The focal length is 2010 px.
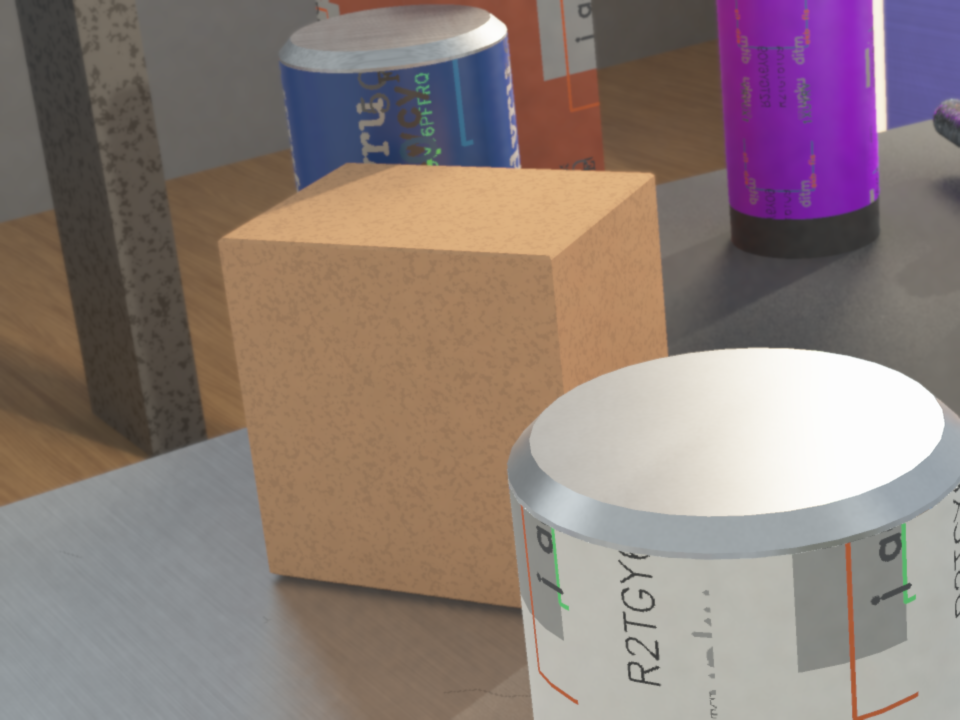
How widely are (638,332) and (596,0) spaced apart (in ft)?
13.591

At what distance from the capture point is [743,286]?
2.305 feet

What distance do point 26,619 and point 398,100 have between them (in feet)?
0.560

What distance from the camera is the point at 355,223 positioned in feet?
1.637

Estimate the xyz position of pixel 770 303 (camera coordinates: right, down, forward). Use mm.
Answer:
(99, -19, 684)

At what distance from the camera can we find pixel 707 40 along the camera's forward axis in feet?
15.645

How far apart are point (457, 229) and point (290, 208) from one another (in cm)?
5.4

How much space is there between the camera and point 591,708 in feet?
1.030

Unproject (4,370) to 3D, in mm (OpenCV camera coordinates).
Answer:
(-747, 16, 3163)

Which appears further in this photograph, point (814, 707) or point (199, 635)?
point (199, 635)

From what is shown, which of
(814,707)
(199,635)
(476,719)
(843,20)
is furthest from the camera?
(843,20)

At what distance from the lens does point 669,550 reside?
0.964ft

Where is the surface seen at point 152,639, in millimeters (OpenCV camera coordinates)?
(-83, 71, 508)

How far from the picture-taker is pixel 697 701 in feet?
0.990

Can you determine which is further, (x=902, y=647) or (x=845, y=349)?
(x=845, y=349)

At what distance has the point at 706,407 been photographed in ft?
1.087

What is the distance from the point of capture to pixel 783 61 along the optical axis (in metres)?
0.698

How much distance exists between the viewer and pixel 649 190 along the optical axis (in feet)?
1.678

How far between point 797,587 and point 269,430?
0.799 feet

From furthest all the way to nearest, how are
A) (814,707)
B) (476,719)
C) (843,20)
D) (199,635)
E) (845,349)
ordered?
(843,20) > (845,349) > (199,635) > (476,719) > (814,707)

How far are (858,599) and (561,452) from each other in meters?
0.053

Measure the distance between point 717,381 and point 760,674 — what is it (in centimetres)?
6.1

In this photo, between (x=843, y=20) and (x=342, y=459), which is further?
(x=843, y=20)
